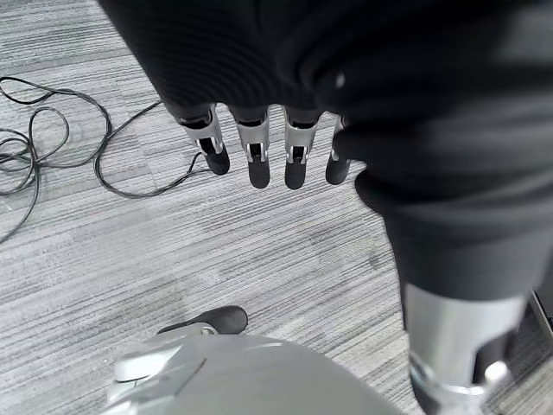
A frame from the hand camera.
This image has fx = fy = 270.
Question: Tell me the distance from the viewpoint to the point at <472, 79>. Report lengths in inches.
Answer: 1.5 inches

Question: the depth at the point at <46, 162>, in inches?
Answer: 20.9 inches

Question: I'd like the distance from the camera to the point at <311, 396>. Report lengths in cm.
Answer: 13.8 centimeters

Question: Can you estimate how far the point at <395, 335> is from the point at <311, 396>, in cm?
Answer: 59.2 centimeters

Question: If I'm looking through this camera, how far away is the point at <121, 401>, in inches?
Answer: 6.7 inches

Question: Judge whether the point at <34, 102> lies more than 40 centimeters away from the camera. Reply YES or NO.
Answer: YES

